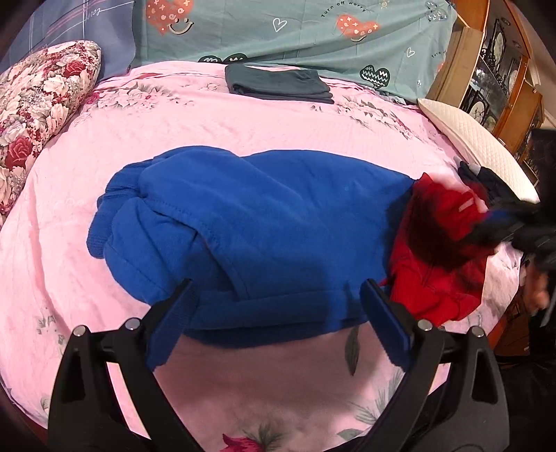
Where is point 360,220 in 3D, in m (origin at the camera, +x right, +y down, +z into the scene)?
(0.081, -0.001, 0.199)

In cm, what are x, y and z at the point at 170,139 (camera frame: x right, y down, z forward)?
(-15.3, -11.5, 26.1)

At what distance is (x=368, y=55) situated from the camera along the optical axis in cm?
54.8

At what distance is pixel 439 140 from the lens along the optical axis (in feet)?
2.032

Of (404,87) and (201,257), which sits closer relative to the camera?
(201,257)

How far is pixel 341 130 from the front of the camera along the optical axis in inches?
14.57

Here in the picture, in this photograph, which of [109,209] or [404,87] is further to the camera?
[404,87]

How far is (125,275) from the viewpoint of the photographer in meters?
0.098

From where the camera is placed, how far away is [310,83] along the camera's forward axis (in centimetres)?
44.0

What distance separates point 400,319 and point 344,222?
0.129 meters

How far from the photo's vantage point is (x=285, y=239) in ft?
0.511

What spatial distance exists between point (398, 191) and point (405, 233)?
0.252 feet

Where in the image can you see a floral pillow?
[38,111]

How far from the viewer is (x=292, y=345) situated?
0.125 meters

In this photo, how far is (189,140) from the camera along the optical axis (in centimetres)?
26.5

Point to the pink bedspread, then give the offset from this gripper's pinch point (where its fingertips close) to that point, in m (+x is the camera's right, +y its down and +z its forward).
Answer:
[243,118], offset (-0.058, -0.206, 0.195)

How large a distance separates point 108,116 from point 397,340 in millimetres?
504

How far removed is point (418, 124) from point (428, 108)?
0.491ft

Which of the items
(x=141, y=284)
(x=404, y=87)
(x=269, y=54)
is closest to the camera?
(x=141, y=284)

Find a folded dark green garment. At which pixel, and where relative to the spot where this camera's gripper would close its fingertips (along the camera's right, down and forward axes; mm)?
[278, 83], offset (1, -352, 290)

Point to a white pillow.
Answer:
(483, 146)
